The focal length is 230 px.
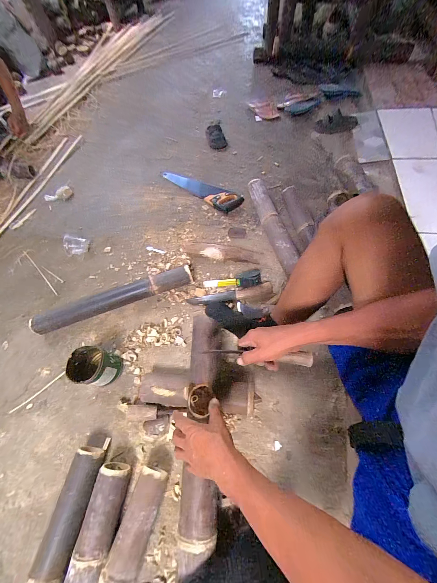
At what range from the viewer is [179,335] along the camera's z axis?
72.7cm

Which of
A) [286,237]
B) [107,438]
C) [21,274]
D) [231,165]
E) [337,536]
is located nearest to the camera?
[337,536]

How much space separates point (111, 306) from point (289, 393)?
2.045 feet

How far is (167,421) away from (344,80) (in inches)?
63.68

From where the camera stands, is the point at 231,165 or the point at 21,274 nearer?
the point at 21,274

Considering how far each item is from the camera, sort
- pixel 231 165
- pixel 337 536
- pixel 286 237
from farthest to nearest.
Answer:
pixel 231 165 > pixel 286 237 > pixel 337 536

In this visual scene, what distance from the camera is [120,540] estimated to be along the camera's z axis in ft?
1.505

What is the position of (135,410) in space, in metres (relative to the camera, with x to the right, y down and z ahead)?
(-0.223, 0.318, 0.605)

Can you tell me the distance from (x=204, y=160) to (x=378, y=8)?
0.825m

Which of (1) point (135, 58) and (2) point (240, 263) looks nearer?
(2) point (240, 263)

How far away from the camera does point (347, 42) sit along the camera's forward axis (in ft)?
3.078

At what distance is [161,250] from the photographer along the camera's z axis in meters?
0.901

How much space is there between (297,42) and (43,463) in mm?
1509

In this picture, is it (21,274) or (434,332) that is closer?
(434,332)

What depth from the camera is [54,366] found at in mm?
711

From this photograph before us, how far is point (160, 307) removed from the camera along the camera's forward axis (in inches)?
30.86

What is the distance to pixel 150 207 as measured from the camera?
38.85 inches

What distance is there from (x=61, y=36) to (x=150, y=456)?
88.22 inches

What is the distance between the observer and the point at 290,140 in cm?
112.6

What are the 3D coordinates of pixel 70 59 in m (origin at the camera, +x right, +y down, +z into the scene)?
(-0.941, -1.475, 1.441)

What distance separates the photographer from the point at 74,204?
1028 mm

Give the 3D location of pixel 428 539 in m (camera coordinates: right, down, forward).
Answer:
(0.198, 0.233, 0.213)

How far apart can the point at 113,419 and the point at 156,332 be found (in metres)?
0.263
